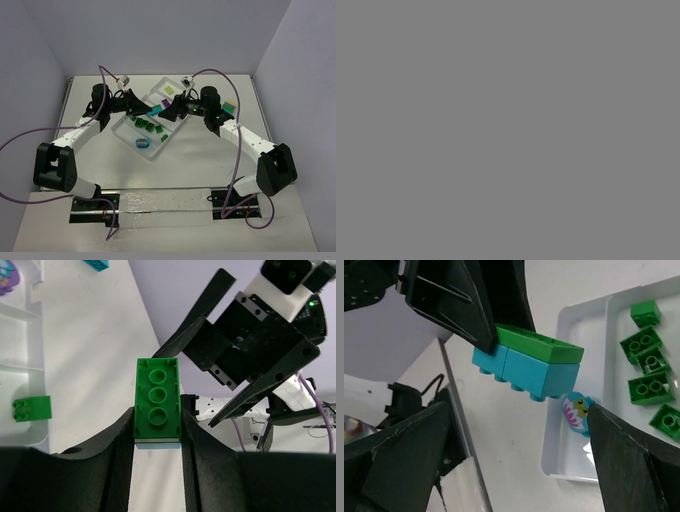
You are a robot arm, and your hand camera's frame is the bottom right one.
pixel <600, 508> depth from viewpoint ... 34.0 cm
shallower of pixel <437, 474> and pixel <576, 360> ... pixel <576, 360>
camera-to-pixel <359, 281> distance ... 26.5 cm
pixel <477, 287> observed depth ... 16.8 cm
